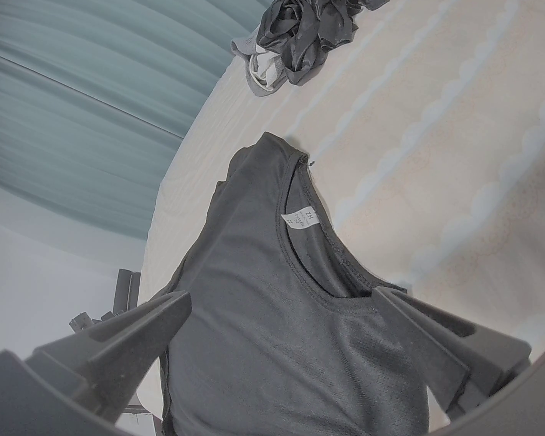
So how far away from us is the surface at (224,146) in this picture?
46.6 cm
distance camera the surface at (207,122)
77.1 cm
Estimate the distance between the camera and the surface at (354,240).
15.8 cm
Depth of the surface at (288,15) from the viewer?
23.2 cm
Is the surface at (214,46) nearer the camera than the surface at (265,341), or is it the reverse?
The surface at (265,341)
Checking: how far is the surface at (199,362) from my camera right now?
29.0 cm
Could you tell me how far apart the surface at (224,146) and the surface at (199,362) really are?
45.7 cm
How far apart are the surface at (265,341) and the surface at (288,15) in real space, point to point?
47.1 cm
